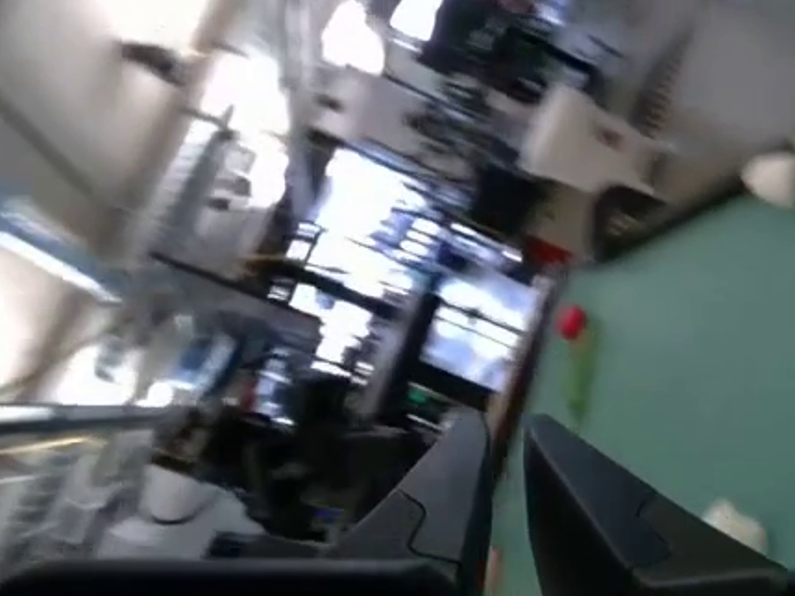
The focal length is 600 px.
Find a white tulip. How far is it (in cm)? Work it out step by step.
Pixel: (773, 174)
Edge pixels: (774, 154), (774, 204)
Apparent size = 204 − 154 = 50 px
True size ≈ 3.4 cm
Distance = focal length × true size / apparent size = 600 × 3.4 / 50 = 40.8 cm
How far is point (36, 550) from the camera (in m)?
4.41
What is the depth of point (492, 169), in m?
4.78
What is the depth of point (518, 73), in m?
4.45
